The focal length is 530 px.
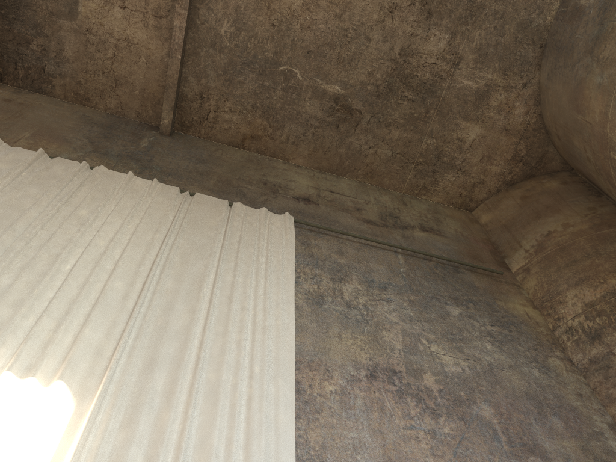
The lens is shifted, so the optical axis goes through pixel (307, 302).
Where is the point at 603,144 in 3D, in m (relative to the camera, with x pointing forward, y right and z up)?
(7.97, 4.45, 2.38)

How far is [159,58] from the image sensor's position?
9.38 metres

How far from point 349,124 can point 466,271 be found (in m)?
3.72

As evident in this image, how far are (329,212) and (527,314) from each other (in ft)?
11.6

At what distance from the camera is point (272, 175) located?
31.7 feet

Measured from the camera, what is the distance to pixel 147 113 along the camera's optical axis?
991cm

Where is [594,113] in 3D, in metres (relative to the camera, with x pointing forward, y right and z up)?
(7.99, 4.33, 2.85)

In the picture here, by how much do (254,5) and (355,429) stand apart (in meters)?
7.54

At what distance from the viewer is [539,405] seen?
6.07 m

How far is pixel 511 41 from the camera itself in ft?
30.7

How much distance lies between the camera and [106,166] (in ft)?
26.2

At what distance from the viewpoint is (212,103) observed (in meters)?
9.83

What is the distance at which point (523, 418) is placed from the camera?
19.0ft

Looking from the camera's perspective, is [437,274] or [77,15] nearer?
[437,274]

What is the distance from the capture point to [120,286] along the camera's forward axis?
540 centimetres

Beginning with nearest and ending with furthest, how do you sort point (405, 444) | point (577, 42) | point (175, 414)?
point (175, 414) < point (405, 444) < point (577, 42)

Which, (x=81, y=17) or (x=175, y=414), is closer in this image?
(x=175, y=414)

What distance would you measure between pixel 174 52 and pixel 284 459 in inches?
299

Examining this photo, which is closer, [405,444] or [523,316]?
[405,444]

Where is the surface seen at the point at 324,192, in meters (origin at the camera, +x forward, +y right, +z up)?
(9.70, 0.30, 2.02)

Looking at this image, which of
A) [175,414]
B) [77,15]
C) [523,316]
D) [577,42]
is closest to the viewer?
[175,414]

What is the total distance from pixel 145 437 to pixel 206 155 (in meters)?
6.66

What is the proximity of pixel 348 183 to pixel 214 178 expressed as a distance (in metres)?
2.89
